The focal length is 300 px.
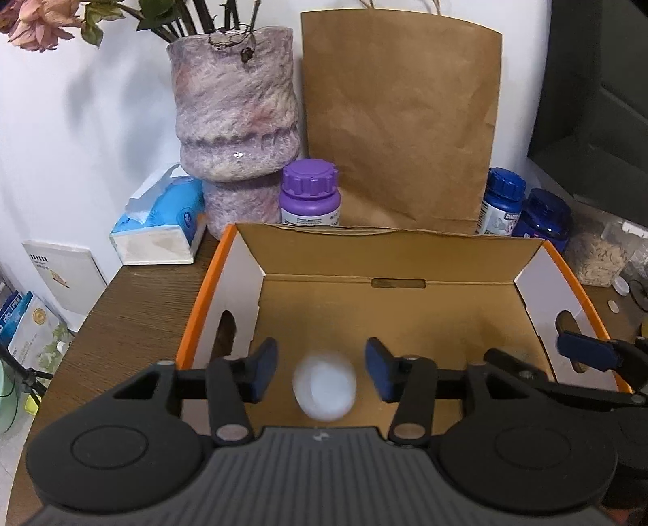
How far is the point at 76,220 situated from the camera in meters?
0.517

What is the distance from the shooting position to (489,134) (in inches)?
9.95

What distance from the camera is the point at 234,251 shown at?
0.250 m

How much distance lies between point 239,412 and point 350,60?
29.2cm

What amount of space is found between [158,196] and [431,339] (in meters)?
0.336

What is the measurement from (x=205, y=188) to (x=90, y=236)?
467mm

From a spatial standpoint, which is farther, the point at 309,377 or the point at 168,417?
the point at 309,377

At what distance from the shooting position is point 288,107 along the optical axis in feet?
0.853

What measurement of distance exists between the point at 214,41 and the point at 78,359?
319 mm

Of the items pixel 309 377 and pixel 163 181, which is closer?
pixel 309 377

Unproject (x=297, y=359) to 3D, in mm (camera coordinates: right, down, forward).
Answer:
(-20, 73, 240)

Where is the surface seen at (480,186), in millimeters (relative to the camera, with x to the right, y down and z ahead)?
(172, -91, 287)

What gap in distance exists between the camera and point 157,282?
302 mm

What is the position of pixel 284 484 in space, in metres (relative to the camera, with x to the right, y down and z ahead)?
(-0.007, 0.038, 0.044)

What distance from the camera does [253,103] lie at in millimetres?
229

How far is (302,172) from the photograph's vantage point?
0.271m

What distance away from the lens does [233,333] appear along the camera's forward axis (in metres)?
0.222

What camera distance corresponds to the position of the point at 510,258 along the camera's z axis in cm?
27.7

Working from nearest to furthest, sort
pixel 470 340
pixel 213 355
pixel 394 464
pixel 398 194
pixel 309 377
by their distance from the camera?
pixel 394 464 < pixel 213 355 < pixel 309 377 < pixel 470 340 < pixel 398 194

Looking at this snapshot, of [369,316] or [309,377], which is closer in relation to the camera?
[309,377]

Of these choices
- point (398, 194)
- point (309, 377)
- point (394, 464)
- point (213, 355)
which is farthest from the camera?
point (398, 194)

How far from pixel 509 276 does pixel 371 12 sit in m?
0.309

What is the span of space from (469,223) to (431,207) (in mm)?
55
